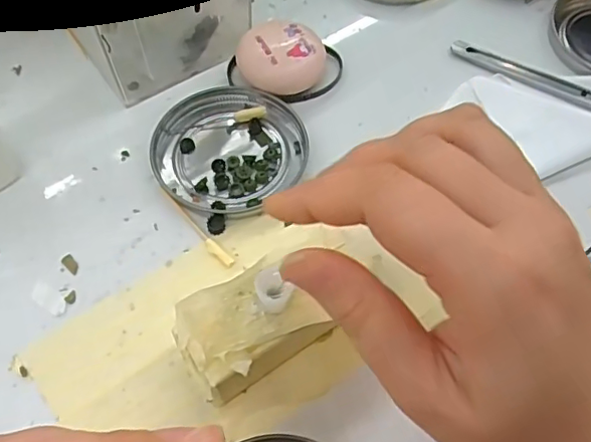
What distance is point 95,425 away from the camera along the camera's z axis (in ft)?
0.774

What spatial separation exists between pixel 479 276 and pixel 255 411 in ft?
0.431

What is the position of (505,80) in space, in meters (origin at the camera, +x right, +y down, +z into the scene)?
(0.119, -0.079, 0.324)

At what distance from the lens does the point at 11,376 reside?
0.245 meters

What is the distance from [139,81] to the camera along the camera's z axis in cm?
32.4

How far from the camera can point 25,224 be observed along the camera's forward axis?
284mm

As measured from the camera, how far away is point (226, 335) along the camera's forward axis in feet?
0.729

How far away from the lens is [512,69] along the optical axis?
0.329m

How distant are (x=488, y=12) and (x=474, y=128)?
8.74 inches

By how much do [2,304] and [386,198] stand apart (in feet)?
0.641

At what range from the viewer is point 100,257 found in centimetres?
27.4

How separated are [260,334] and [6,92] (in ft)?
0.710

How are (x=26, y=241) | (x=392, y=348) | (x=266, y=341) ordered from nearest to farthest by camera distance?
(x=392, y=348) → (x=266, y=341) → (x=26, y=241)

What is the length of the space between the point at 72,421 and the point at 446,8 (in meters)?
0.311

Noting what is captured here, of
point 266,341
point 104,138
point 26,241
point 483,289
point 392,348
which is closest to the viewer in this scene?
point 483,289

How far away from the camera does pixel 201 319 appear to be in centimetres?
22.0

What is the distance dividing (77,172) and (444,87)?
207mm

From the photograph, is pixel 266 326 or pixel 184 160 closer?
pixel 266 326

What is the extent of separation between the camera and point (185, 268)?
10.71 inches

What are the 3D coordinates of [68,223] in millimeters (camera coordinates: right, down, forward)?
(-112, 1, 283)

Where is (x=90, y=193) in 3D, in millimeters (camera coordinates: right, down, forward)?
(-104, -14, 292)

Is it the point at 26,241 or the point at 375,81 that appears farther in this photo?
the point at 375,81
